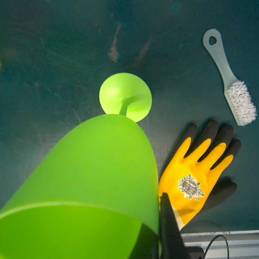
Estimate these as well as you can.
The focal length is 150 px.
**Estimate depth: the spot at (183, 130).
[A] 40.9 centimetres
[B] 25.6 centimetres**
B

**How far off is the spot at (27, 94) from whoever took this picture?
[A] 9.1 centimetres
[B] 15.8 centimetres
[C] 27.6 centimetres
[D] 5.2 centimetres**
C

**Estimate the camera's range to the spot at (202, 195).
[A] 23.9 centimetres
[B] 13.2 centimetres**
A

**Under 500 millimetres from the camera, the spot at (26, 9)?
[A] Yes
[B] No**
A

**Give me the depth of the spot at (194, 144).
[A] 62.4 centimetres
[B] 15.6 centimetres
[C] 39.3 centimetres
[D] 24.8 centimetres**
D

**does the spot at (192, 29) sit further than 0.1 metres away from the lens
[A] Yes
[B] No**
A

